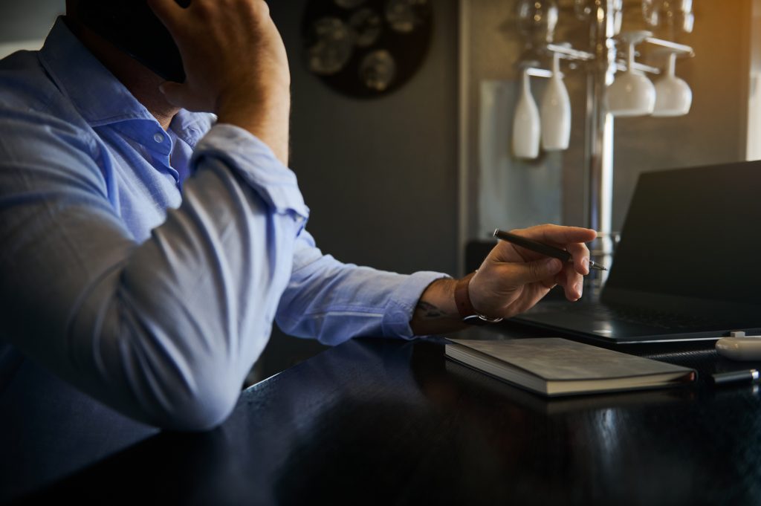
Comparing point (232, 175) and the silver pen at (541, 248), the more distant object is the silver pen at (541, 248).
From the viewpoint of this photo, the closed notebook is 32.4 inches away.
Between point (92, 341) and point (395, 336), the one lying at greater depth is point (395, 336).
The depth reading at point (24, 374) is 33.4 inches.
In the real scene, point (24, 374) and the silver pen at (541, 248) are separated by 19.8 inches, point to point.
